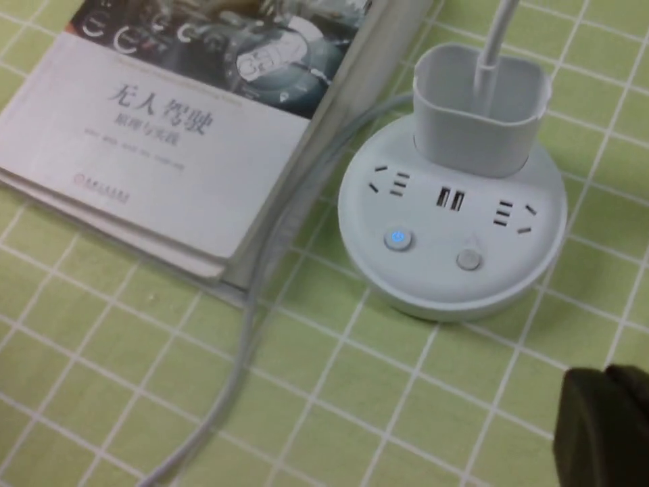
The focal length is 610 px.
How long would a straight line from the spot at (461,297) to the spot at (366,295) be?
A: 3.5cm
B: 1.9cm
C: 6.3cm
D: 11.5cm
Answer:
C
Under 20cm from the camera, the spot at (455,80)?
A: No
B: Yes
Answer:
A
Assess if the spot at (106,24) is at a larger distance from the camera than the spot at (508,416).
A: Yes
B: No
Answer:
A
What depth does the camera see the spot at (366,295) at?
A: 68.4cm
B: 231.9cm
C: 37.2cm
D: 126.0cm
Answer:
C
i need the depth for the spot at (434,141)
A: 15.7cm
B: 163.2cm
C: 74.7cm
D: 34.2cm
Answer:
D
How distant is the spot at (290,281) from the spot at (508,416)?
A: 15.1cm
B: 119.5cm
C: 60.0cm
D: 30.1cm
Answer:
A
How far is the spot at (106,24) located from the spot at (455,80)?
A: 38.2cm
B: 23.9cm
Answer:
B
